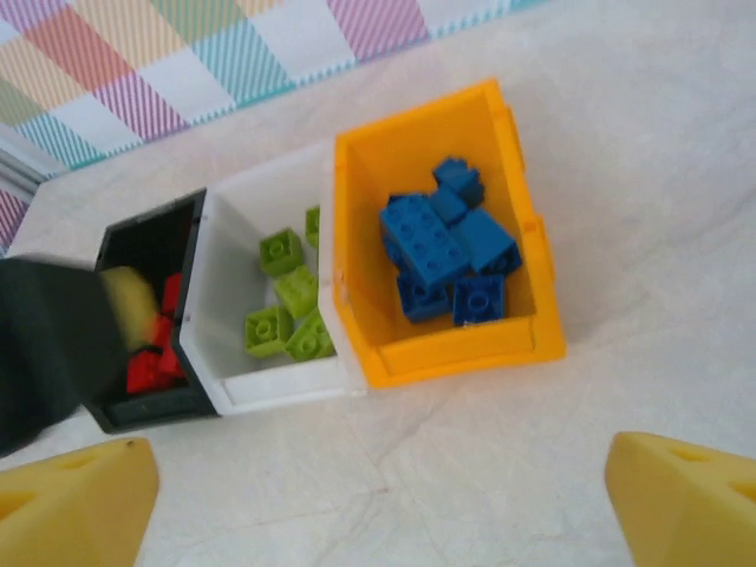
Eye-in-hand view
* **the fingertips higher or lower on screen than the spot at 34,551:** Higher.
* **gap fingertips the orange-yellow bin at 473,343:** 19 centimeters.
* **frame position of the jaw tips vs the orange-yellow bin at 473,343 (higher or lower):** Lower.
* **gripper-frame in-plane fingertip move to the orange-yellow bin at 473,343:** Right 6 centimeters, down 8 centimeters.
